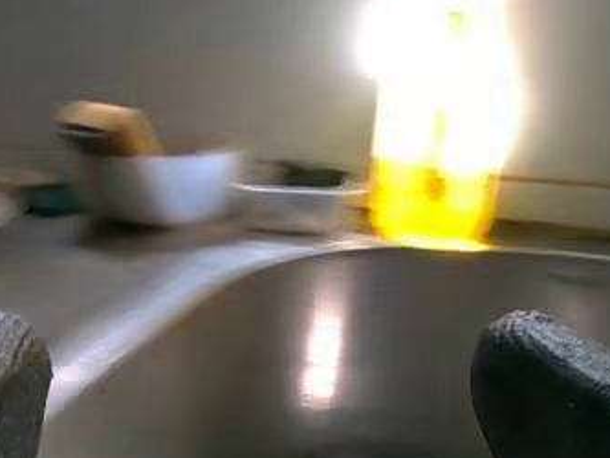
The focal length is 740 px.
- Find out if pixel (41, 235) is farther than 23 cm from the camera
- Yes.
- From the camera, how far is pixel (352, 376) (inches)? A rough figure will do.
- Roughly 20 in.
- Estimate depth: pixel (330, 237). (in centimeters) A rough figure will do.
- Roughly 53 cm.
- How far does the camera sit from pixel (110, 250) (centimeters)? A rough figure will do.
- Roughly 49 cm.
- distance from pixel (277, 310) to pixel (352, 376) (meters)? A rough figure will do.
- Roughly 0.08 m.
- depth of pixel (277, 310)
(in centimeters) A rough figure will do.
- Roughly 48 cm.
